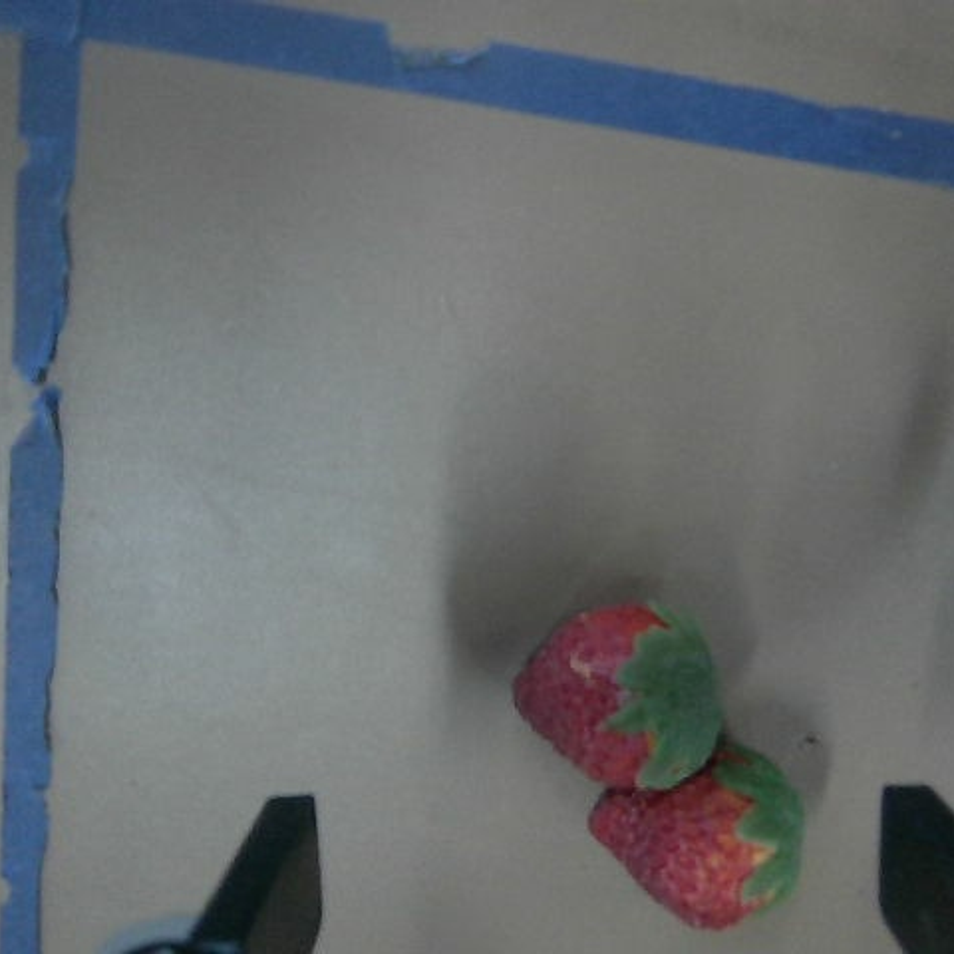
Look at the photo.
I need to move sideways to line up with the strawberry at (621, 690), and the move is 4 millimetres right.
